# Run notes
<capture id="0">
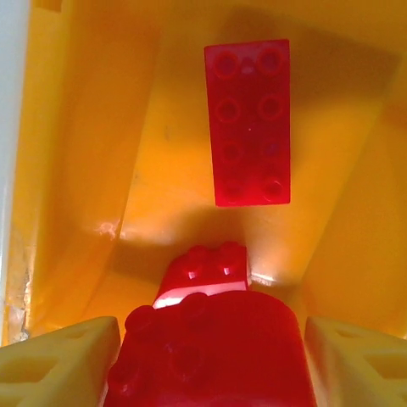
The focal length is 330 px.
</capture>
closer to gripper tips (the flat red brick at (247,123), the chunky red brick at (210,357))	The chunky red brick.
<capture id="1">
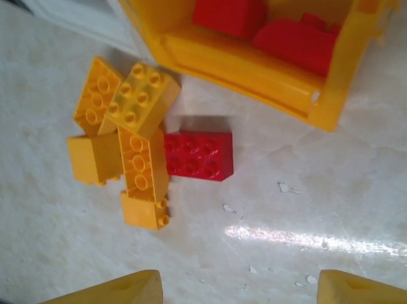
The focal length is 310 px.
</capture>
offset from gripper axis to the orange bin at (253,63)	0.3in to the right; 2.0in up.
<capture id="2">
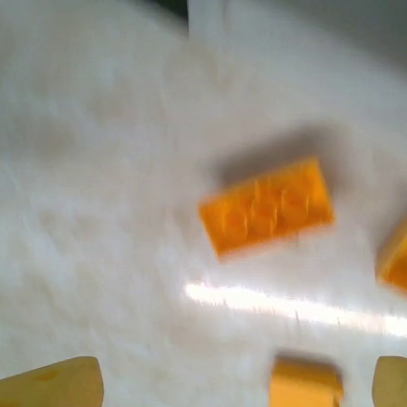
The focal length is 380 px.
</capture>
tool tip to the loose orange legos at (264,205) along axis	4.0in.
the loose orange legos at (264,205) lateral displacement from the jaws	0.5in to the right.
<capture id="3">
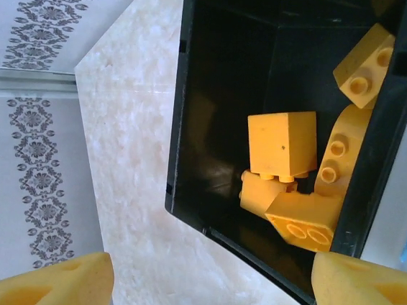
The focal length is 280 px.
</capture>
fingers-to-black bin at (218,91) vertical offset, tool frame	1.3in up.
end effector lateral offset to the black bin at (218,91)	0.2in to the right.
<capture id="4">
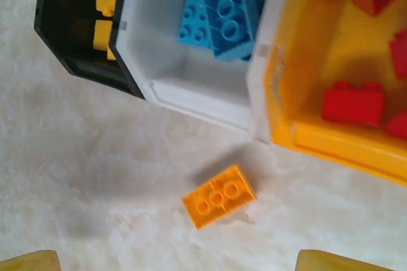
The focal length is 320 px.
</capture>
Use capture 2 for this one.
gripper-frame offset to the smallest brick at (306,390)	1.6in to the right; 4.1in down; 3.5in forward.
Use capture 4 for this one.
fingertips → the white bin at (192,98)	6.7in.
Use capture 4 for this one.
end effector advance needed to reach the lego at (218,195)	6.0in.
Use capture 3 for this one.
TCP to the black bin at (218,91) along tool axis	4.4in.
